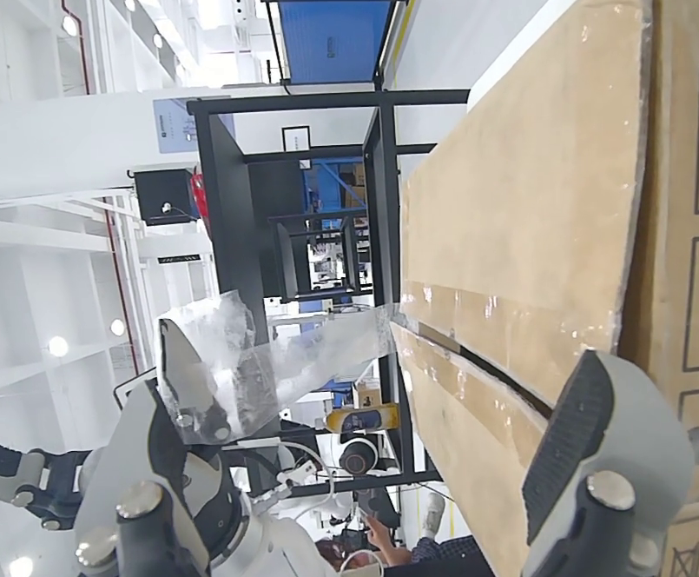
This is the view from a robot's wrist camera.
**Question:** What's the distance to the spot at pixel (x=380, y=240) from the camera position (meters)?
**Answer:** About 1.050 m.

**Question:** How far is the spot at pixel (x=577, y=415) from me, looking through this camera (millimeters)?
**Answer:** About 81 mm.

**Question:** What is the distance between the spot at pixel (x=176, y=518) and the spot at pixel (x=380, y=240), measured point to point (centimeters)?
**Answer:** About 99.3 cm.

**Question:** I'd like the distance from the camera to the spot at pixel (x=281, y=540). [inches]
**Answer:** About 12.6 in.

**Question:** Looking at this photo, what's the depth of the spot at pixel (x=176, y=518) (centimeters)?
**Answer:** About 7.6 cm.

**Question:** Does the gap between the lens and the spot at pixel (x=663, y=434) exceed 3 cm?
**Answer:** Yep.

